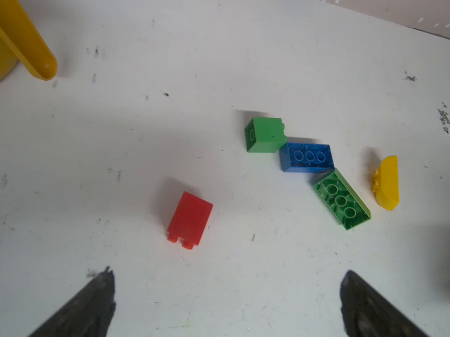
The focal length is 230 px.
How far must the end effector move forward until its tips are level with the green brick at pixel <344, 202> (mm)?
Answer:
160 mm.
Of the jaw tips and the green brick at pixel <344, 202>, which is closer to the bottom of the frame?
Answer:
The jaw tips.
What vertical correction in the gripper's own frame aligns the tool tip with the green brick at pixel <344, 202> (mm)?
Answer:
Down by 89 mm.
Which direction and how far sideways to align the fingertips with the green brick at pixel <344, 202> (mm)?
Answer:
Right by 144 mm.
